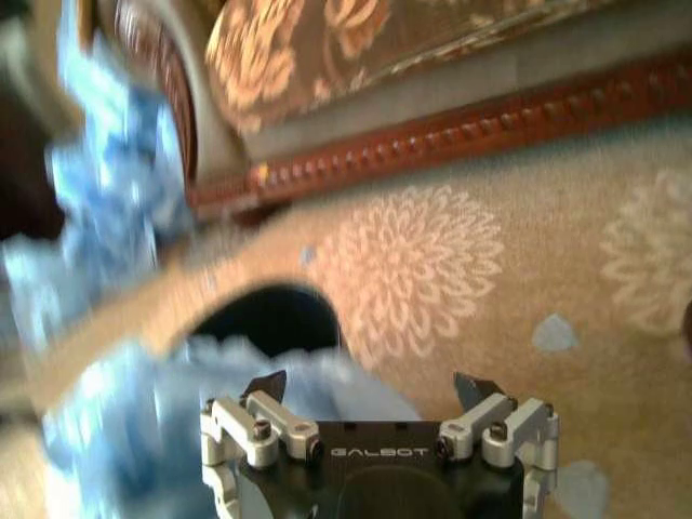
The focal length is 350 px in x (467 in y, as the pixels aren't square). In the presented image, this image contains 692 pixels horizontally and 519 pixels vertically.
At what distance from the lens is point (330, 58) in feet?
2.258

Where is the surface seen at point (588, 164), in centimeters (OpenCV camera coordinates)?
(50.9, -16.0, 74.0)

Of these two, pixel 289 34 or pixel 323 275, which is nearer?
pixel 289 34

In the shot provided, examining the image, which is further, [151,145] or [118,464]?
[151,145]

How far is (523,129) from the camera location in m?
0.719

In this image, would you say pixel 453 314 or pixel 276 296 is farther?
pixel 453 314

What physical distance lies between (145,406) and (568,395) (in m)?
0.505

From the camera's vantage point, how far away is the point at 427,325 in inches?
25.00

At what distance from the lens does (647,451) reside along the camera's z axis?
405mm

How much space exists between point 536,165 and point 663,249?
29.7 centimetres

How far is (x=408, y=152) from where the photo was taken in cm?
81.6

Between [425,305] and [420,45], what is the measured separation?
13.98 inches

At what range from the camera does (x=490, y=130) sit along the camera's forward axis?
2.424ft

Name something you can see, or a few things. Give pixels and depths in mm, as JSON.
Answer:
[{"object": "bag", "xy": [130, 423], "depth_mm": 287}]

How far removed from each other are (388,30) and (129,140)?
107.0 centimetres

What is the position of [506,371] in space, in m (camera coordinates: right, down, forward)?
(0.237, 0.120, 0.528)

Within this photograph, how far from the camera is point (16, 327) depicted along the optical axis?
1139 millimetres

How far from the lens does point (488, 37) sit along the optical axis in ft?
1.947
